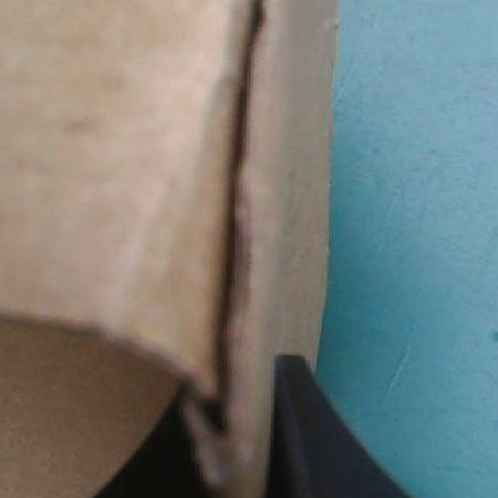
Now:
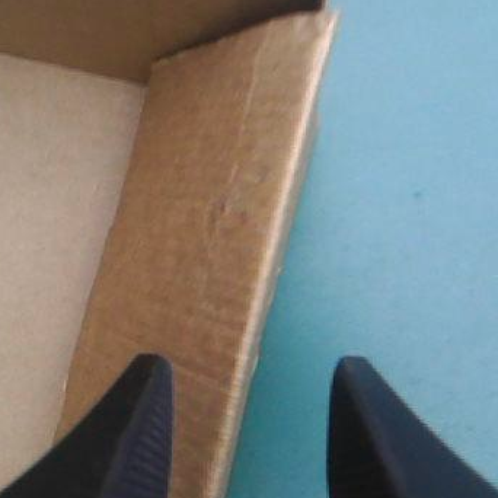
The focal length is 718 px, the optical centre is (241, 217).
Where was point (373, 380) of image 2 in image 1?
on the gripper
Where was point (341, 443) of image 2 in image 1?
on the gripper
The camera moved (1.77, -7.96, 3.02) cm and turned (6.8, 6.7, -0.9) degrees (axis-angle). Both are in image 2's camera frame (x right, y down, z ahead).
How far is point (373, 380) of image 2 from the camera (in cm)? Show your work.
In image 1: it moves with the camera, so can't triangulate
Depth by eye ≈ 10.8 cm
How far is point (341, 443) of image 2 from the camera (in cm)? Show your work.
In image 1: it moves with the camera, so can't triangulate
Depth by eye ≈ 10.6 cm
